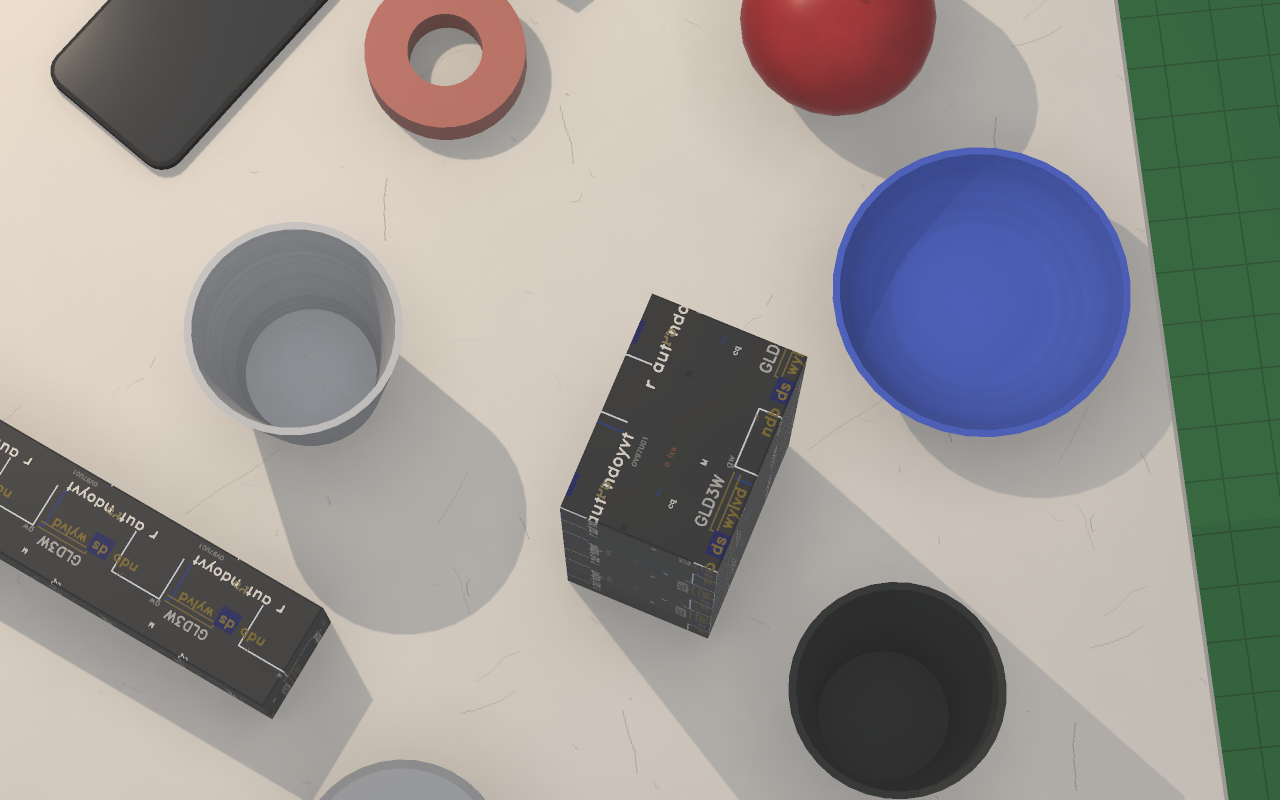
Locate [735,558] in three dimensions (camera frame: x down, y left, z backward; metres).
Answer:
(0.063, -0.038, -1.444)

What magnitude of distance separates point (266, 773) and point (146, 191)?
0.254 m

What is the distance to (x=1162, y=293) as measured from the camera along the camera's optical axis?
2394 millimetres

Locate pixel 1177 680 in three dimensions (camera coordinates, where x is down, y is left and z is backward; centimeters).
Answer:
(11.6, -22.3, -149.4)

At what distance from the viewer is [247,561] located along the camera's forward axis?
1503 mm

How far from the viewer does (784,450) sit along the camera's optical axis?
1.491 meters

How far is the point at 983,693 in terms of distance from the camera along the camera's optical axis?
4.695 feet

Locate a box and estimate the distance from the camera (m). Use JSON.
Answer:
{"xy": [680, 465], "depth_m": 1.340}

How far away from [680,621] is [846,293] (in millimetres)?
154

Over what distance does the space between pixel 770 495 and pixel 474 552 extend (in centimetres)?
12.6

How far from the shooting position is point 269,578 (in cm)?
146.1

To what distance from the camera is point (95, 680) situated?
1493 millimetres

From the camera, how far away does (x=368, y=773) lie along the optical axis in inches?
57.10

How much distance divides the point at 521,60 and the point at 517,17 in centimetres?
1.9

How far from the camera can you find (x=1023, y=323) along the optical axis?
4.991 feet
